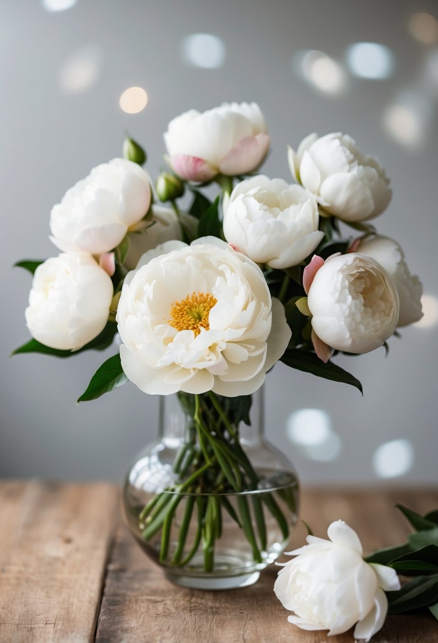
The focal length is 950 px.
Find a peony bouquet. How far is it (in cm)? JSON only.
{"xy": [221, 289], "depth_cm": 63.5}
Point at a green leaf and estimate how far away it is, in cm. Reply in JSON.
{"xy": [55, 352], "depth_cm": 75.7}
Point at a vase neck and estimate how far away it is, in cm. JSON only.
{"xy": [184, 421], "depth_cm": 76.7}
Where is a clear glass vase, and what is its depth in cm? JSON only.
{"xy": [210, 508], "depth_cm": 73.5}
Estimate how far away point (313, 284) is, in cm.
65.0
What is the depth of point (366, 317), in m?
0.636
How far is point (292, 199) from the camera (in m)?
0.679
